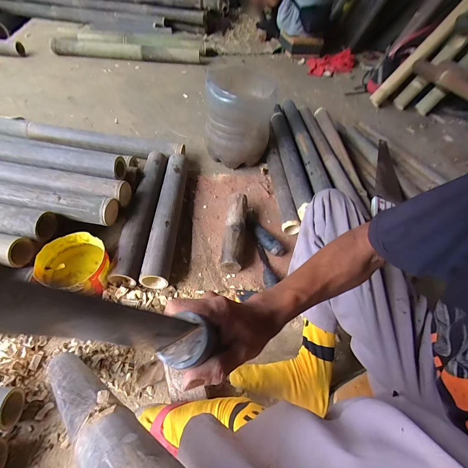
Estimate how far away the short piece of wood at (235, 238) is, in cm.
75.7
